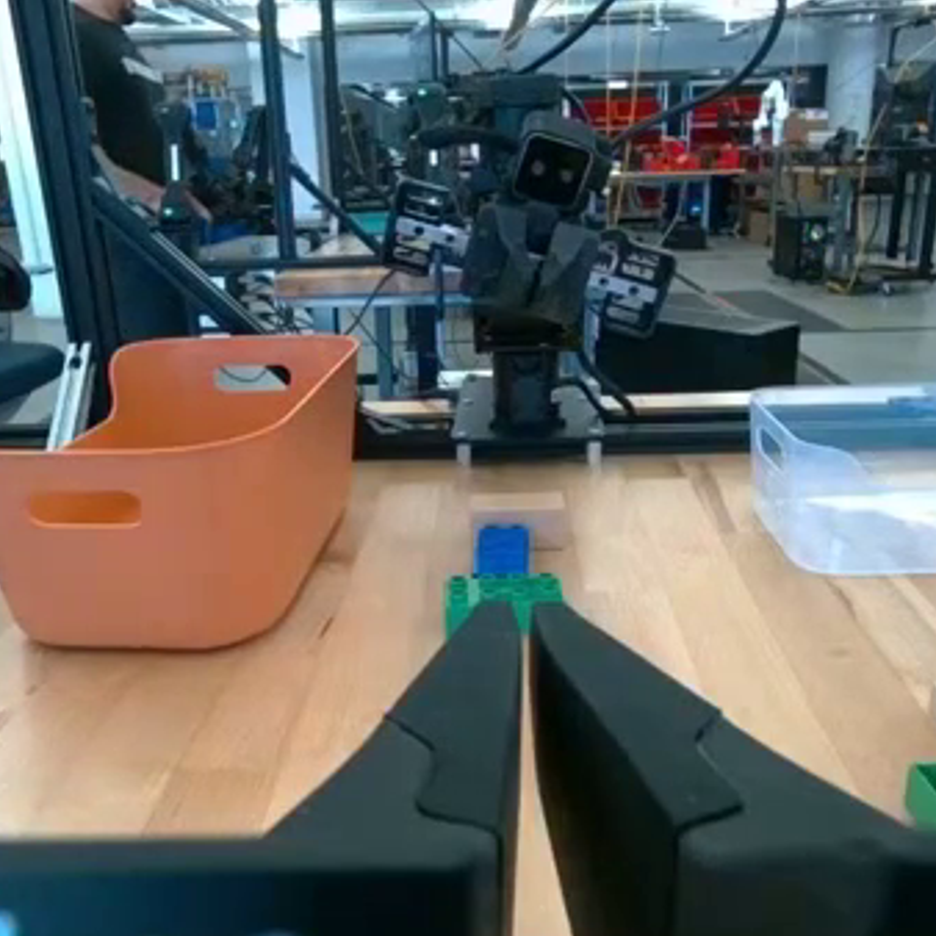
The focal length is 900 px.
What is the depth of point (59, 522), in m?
0.447
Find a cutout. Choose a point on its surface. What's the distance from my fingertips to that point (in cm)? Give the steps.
Where the fingertips would meet: at (532, 640), depth ~ 10.9 cm
Cutout: at (54, 508), depth ~ 44.6 cm
Forward = object depth - fingertip depth = 44.6 - 10.9 = 33.7 cm
Right of the fingertips ~ -20.6 cm
Down from the fingertips ~ -0.8 cm
Distance = sqrt(forward**2 + right**2 + down**2) = sqrt(33.7**2 + (-20.6)**2 + (-0.8)**2) = 39.5 cm
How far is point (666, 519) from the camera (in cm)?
61.4
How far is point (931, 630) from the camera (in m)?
0.462
